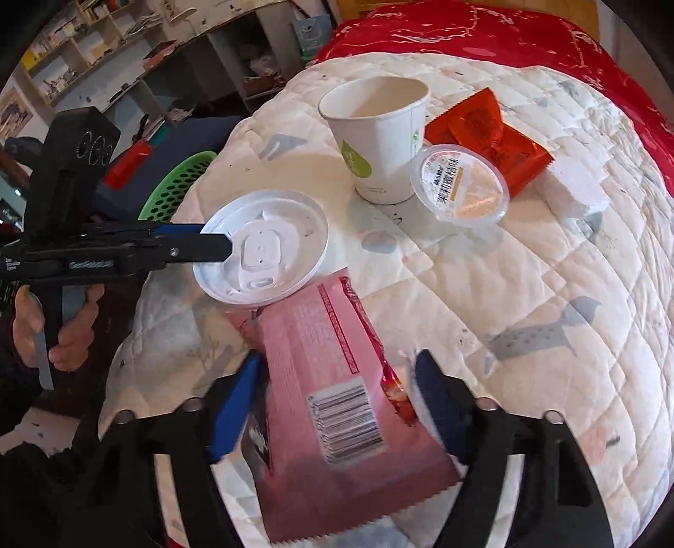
[request] Compute the depth of the lid at x=266, y=249 in camera coordinates. (in centimetres) Just the number.
[reply] 18
[request] What's the distance to the cup at x=379, y=139 from the camera position in centimetres? Just the number.
[reply] 13
[request] Locate a bed with one point.
[reply] x=548, y=261
